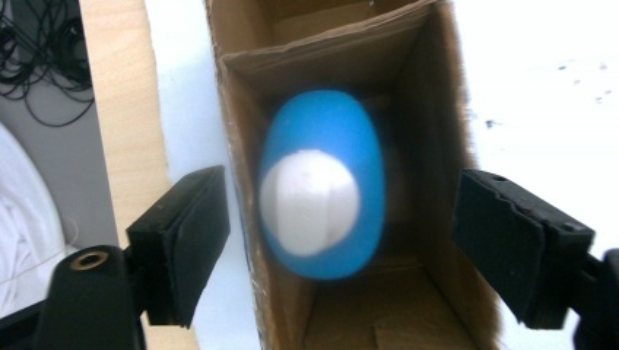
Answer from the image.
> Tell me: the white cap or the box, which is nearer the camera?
The white cap.
